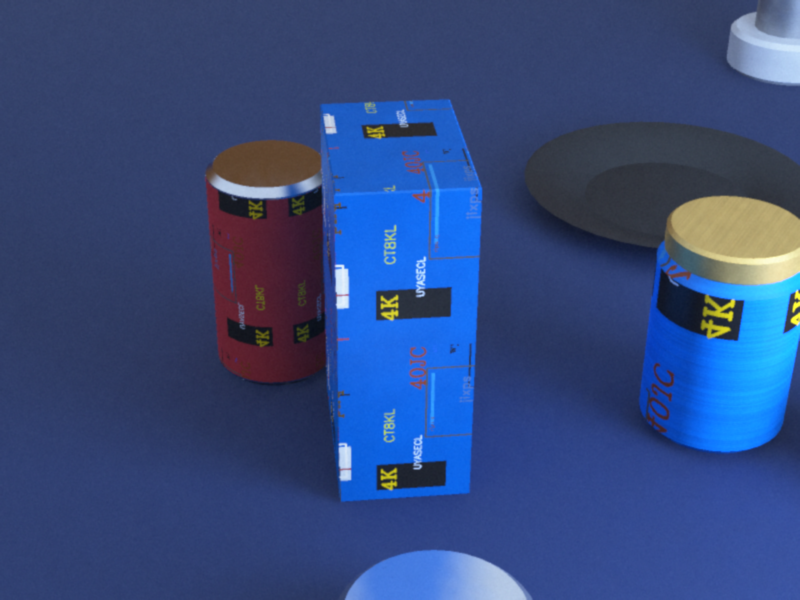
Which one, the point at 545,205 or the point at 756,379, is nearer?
the point at 756,379

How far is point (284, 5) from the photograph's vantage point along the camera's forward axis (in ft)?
4.260

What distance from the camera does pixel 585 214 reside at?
0.913 m

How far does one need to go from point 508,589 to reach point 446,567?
2.9 cm

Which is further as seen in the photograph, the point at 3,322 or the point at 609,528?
the point at 3,322

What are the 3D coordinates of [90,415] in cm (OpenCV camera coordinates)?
(-16.6, 6.2, 73.2)

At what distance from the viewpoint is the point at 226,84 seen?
44.48 inches

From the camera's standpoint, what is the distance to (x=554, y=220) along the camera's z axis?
0.927m

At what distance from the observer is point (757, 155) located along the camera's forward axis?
98.4 cm

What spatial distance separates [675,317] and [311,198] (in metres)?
0.194

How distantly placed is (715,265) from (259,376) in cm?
25.5

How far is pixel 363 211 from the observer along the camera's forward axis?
59.0 centimetres

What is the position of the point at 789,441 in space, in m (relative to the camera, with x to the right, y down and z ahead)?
(0.204, 0.074, 0.717)

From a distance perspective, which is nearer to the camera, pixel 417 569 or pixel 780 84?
pixel 417 569

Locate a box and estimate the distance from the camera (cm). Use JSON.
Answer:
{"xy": [399, 296], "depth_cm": 61.4}

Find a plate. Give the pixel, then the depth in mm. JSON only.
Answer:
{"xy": [653, 176], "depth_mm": 978}

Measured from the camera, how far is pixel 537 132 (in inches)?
41.40

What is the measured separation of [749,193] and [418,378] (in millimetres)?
409

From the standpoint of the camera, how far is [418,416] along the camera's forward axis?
0.649 metres
